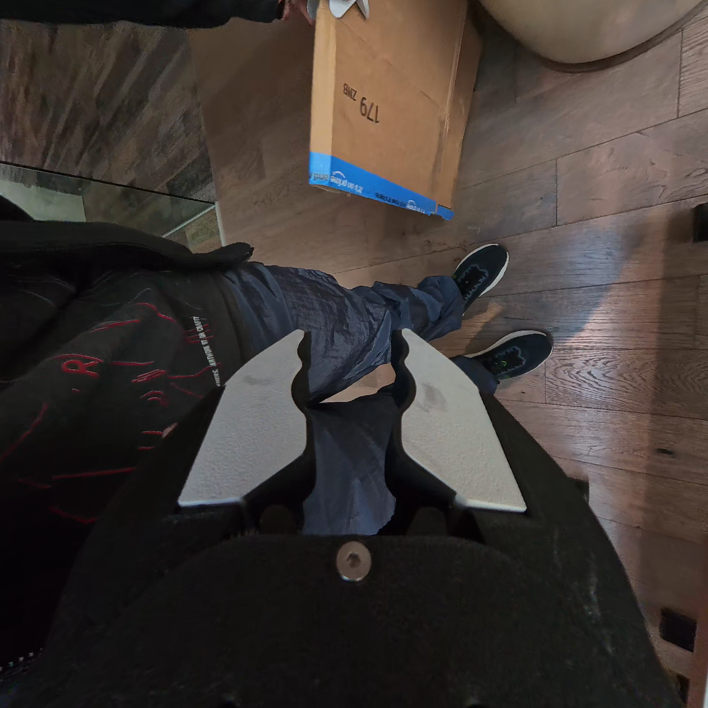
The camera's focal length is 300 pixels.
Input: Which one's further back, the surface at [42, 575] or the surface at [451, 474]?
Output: The surface at [42, 575].
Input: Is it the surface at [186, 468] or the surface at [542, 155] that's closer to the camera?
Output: The surface at [186, 468].
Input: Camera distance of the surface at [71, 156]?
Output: 3.137 meters.
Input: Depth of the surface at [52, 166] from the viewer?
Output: 3.635 meters.
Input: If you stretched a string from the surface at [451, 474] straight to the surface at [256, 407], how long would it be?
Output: 0.054 meters.
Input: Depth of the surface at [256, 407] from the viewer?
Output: 0.085 meters.
